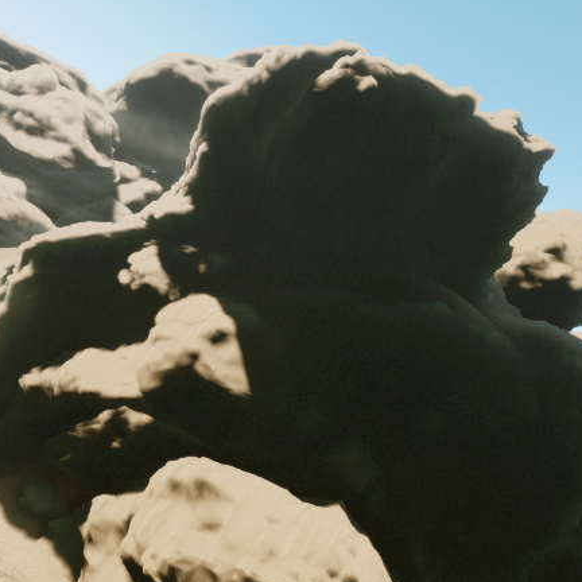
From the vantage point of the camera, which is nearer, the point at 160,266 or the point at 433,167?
the point at 160,266

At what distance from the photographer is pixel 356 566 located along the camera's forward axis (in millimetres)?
21636

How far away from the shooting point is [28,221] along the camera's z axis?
69.1 meters

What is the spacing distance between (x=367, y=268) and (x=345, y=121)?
13435 mm

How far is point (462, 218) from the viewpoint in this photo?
43.2m

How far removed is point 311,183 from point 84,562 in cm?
3264

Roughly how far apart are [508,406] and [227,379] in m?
20.9

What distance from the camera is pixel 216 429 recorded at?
31.7m

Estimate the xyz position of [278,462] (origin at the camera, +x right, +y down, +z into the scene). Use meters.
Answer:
(-0.90, 12.49, 31.32)

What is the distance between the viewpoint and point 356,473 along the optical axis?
3049 cm

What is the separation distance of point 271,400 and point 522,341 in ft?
75.5

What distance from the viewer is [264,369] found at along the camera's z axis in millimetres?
32574

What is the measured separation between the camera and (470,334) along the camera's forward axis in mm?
37106

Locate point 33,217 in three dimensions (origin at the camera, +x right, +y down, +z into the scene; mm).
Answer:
(-41334, -11839, 69853)

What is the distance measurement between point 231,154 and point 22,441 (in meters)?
29.1

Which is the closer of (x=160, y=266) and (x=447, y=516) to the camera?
(x=447, y=516)

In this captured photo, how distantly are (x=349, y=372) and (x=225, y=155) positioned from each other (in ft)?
72.9

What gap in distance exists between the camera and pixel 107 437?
29274 mm

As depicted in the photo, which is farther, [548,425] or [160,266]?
[160,266]

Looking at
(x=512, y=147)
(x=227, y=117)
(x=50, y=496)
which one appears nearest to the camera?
(x=50, y=496)

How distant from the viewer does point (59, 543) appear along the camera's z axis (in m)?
28.4

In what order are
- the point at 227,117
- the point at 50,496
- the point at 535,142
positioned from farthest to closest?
the point at 535,142 > the point at 227,117 > the point at 50,496

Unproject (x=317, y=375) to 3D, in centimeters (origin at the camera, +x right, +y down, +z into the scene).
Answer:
(214, 674, 3457)
